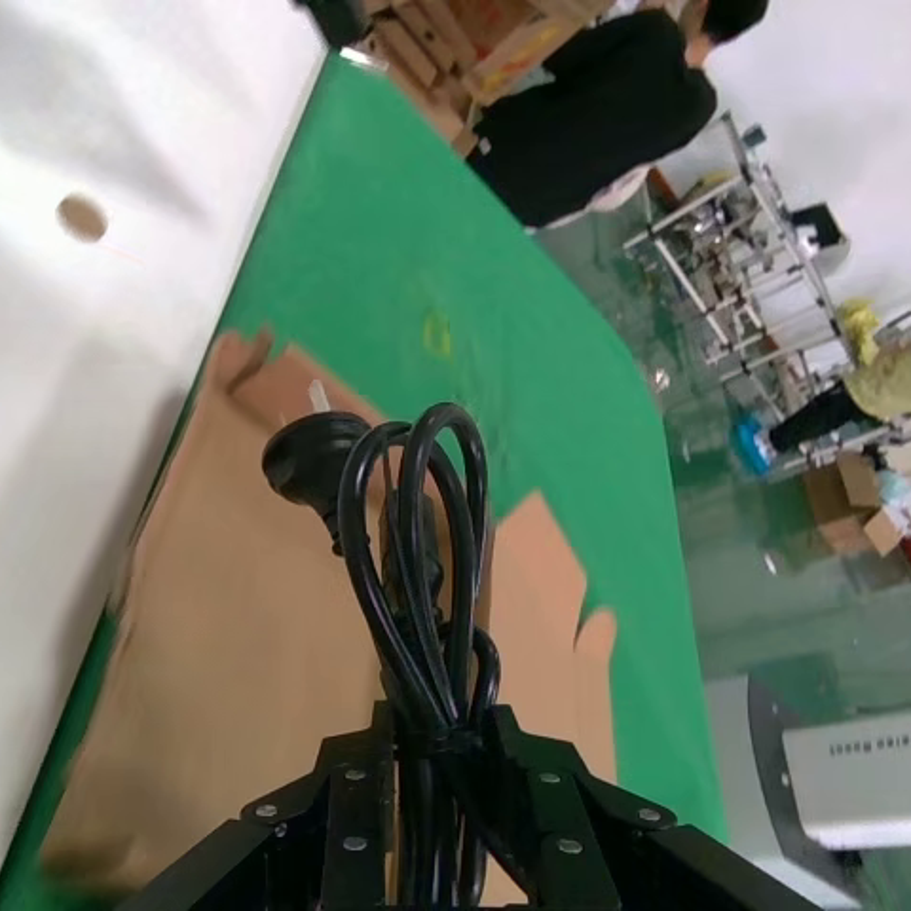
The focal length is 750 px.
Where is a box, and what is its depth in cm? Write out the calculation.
Location: (855, 522)
Endpoints: (828, 465), (871, 550)
Apparent size = sqrt((871 - 828)^2 + (550 - 465)^2) = 95 px
Actual size: about 63.9 cm
Distance from the camera = focal length * actual size / apparent size = 750 * 63.9 / 95 = 504.5 cm
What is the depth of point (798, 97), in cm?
433.9
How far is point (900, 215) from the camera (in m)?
4.624
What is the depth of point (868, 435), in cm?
479.8
